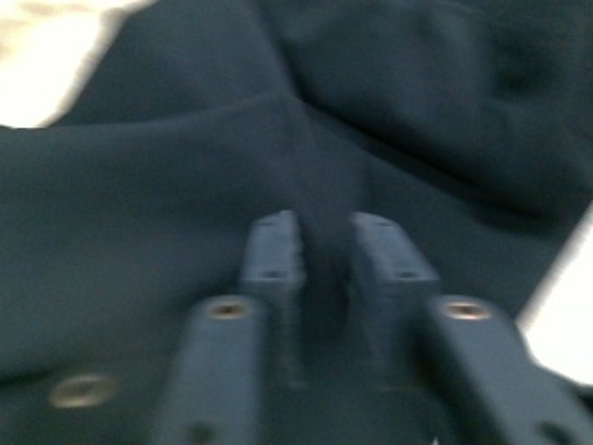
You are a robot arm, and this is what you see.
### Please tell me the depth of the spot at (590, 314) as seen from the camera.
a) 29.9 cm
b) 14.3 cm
b) 14.3 cm

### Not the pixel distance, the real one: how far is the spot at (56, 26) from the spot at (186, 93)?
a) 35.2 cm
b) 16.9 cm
b) 16.9 cm

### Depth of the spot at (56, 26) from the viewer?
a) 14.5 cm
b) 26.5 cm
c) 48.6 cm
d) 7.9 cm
b) 26.5 cm

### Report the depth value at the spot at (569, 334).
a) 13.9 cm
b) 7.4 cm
a) 13.9 cm

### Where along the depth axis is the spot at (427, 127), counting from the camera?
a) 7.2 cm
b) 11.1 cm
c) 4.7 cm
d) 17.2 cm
d) 17.2 cm

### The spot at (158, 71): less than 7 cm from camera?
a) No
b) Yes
a) No

